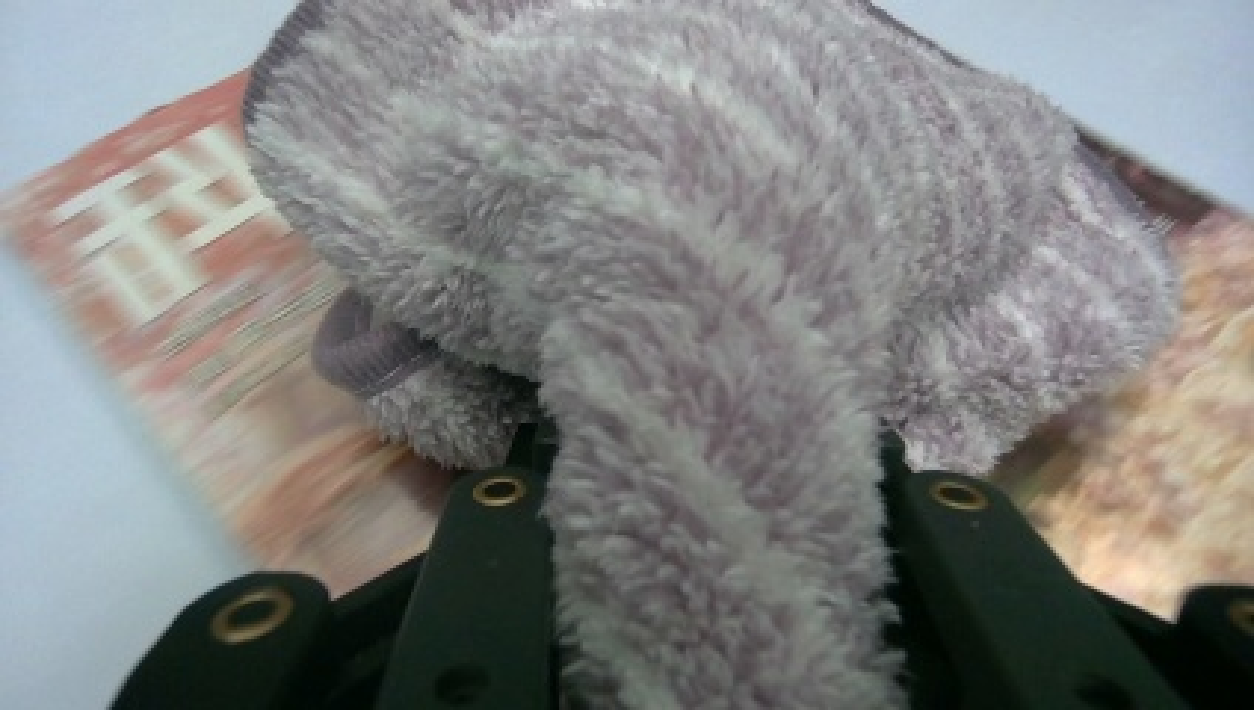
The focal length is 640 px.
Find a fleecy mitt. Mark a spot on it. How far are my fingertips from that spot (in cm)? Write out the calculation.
Where the fingertips would meet: pixel (682, 398), depth ≈ 11.4 cm
Fleecy mitt: pixel (699, 211), depth ≈ 7.2 cm
Forward = object depth - fingertip depth = 7.2 - 11.4 = -4.2 cm
Right of the fingertips ≈ -0.2 cm
Down from the fingertips ≈ -2.4 cm
Straight-line distance = √(forward² + right² + down²) = √((-4.2)² + (-0.2)² + (-2.4)²) = 4.8 cm
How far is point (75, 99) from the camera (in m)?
0.167
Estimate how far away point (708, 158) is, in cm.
7.3
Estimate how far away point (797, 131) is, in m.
0.077
